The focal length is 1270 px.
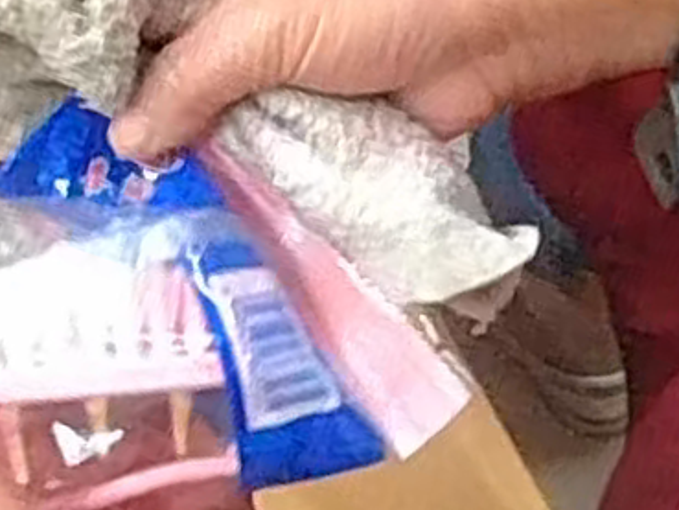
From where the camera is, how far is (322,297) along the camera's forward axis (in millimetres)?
356

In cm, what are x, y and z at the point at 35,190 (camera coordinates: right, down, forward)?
(-8.1, -1.7, 35.0)

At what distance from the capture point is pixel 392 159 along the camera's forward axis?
1.129ft

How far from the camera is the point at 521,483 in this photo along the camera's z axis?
0.56 meters

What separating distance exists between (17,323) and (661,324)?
0.38 m

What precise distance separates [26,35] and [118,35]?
0.078ft

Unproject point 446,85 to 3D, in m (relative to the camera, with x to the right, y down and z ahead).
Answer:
(0.030, -0.047, 0.350)

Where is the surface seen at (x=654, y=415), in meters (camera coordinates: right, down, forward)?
(0.150, 0.076, 0.597)

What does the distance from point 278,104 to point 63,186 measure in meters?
0.06

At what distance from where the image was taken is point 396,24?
33.6 cm

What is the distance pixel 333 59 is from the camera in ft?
1.11

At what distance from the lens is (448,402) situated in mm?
340

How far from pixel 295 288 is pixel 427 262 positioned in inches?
1.63

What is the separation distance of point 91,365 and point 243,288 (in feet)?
0.14

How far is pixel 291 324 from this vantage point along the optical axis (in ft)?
1.10

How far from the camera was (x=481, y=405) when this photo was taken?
0.58 meters

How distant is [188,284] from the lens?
1.058 ft

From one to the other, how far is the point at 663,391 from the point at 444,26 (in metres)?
0.32
